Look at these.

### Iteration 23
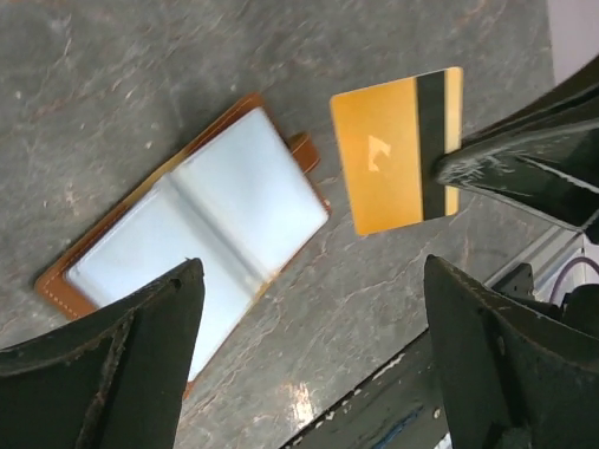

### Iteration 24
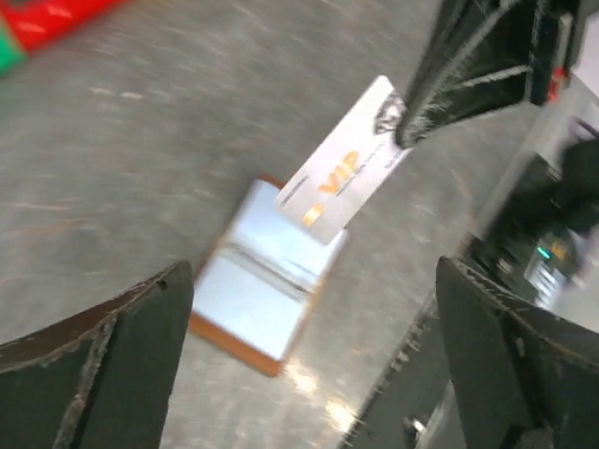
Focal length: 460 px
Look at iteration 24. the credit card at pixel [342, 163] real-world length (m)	0.08
